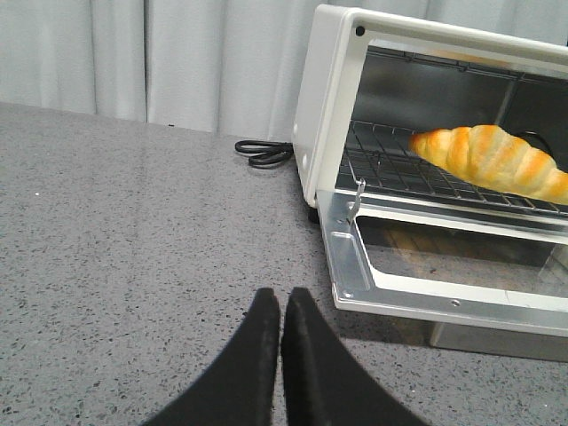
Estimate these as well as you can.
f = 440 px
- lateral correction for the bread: right by 0.184 m
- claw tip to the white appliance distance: 0.354 m
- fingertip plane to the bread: 0.272 m
